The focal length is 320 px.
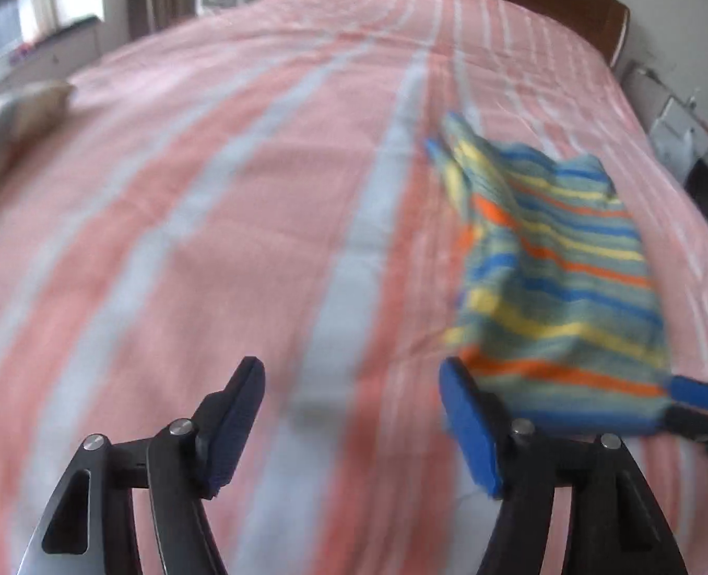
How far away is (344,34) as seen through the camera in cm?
51.8

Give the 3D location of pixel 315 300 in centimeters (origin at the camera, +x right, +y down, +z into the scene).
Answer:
(-1.9, 0.6, 15.6)

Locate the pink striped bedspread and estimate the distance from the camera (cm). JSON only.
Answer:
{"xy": [198, 247], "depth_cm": 16.4}

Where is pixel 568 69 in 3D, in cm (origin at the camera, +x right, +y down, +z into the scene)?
(81.9, -81.9, 81.0)

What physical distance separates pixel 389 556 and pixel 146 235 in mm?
206

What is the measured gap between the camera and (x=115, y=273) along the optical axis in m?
0.146

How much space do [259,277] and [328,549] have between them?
0.129 meters

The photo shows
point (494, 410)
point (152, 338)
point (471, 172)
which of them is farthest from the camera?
point (471, 172)

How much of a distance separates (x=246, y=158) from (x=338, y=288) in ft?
0.423

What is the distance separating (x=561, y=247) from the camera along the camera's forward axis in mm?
195

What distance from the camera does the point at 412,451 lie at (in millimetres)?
119

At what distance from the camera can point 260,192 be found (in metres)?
0.195

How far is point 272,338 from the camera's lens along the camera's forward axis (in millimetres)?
141

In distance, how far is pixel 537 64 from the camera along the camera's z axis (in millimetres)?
795

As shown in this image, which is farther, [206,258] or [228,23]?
[228,23]

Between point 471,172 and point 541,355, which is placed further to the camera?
point 471,172

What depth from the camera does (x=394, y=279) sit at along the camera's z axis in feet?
0.554

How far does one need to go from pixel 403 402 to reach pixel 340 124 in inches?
9.01
